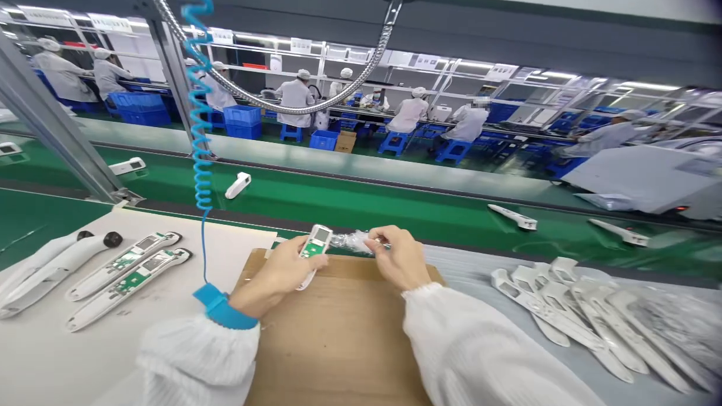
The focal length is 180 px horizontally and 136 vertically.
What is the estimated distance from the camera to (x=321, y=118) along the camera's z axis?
118.40 inches

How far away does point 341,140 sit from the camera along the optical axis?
3.045 m

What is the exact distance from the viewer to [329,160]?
1.384m

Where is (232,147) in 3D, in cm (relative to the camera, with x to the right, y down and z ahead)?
(-64.7, -37.6, 79.8)

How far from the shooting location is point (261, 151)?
0.931 metres

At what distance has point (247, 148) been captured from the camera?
85.2 centimetres

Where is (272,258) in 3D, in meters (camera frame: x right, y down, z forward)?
(-0.114, 0.097, 0.221)

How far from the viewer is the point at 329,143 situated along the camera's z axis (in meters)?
2.900

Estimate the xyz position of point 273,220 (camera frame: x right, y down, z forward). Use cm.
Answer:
(-19.4, 5.2, 37.7)

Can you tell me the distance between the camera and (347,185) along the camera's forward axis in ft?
1.920

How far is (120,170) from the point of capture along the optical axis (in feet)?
1.295

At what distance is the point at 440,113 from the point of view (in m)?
3.377
